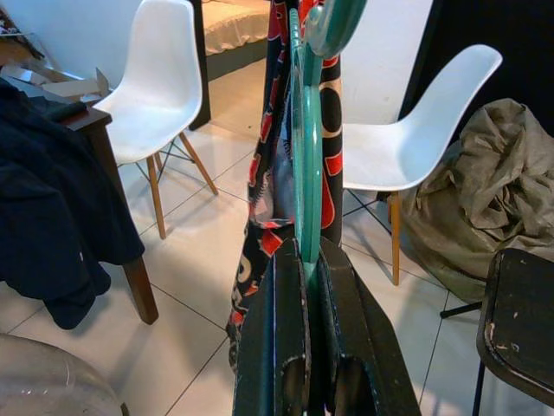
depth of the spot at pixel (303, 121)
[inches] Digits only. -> 3.3
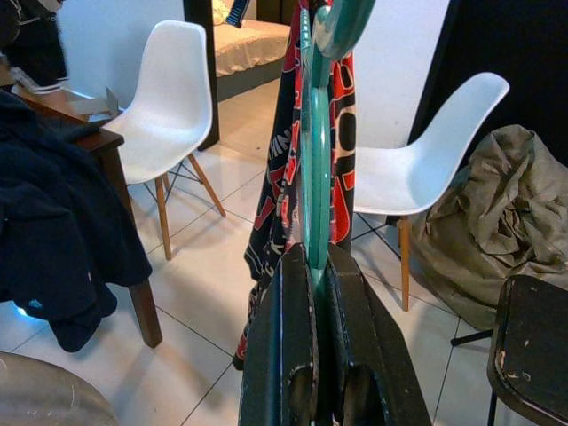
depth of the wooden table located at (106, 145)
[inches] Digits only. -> 26.7
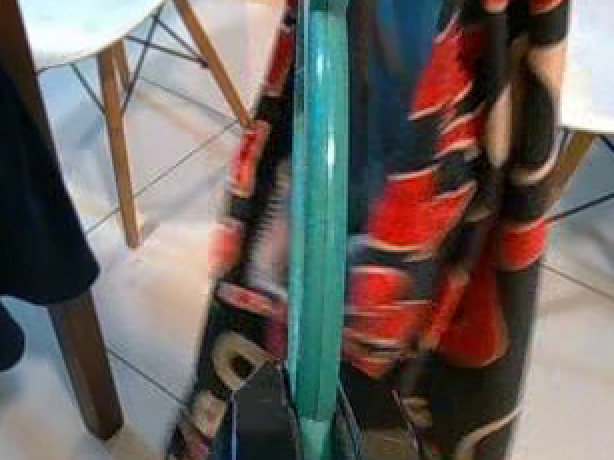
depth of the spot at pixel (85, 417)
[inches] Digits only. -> 40.3
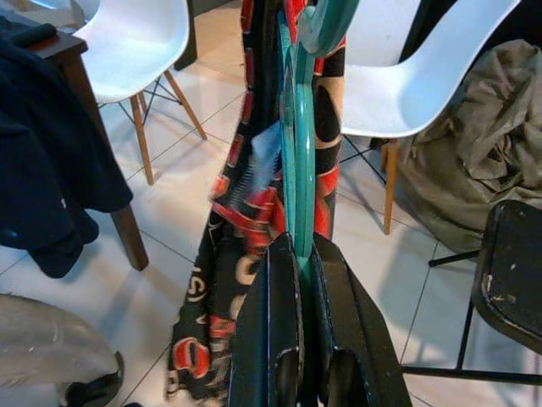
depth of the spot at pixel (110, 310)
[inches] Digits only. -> 36.0
